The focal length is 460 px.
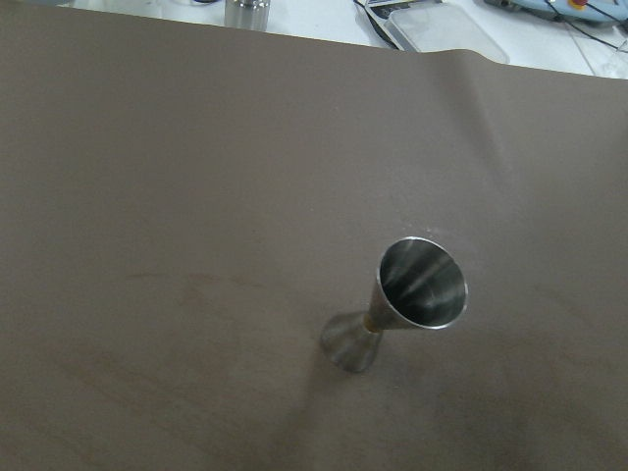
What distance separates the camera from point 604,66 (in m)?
0.786

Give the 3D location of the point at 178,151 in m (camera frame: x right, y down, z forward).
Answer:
(-0.110, -0.070, 0.369)

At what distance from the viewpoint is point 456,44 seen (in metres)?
0.652

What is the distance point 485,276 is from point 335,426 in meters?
0.177

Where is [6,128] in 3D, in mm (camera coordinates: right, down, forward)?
(-234, -84, 344)

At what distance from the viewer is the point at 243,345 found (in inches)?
11.95

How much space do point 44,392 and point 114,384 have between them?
3.8 cm

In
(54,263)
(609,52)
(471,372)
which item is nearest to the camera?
(54,263)

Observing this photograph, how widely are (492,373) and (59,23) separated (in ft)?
1.545

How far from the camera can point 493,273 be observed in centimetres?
37.9

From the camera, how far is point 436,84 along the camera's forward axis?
19.12 inches

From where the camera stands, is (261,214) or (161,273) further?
(261,214)

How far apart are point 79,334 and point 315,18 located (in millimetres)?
563

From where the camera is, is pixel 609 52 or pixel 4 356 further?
pixel 609 52

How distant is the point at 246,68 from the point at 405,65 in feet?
0.570

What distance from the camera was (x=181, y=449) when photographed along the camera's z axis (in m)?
0.266

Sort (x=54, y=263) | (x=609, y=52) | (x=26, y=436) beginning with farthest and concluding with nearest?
(x=609, y=52), (x=54, y=263), (x=26, y=436)

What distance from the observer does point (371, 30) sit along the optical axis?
2.244ft

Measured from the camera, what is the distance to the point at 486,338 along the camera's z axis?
1.140 feet

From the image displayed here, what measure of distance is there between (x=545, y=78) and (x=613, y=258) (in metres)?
0.239

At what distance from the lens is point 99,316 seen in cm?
29.2

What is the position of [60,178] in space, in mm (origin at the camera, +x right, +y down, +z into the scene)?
(-186, -44, 334)

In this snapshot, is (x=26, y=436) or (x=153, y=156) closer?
(x=26, y=436)
